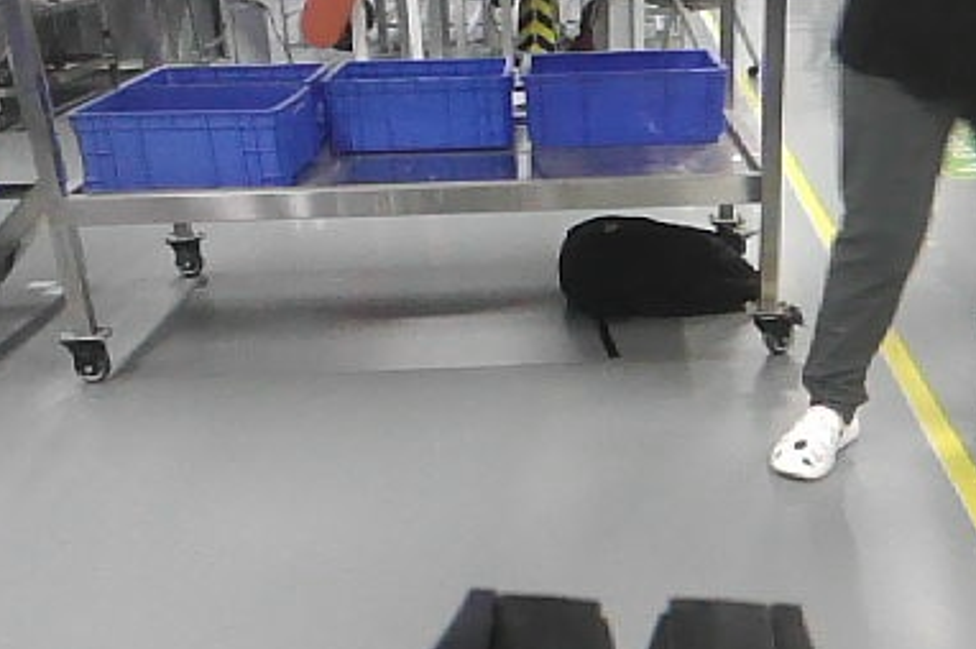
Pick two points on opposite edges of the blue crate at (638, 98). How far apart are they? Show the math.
True size ≈ 42.5 cm
Endpoints: (527, 101), (723, 96)
Size in the image = sqrt((723 - 527)^2 + (101 - 96)^2) = 196 px
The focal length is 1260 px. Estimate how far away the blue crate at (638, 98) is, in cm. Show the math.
Distance = focal length * true size / size in the image = 1260 * 42.5 / 196 = 273.2 cm
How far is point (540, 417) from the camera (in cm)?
234.6
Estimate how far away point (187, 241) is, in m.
3.078
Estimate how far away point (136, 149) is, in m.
2.452
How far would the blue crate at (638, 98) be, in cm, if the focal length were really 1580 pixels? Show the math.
Distance = focal length * true size / size in the image = 1580 * 42.5 / 196 = 342.6 cm
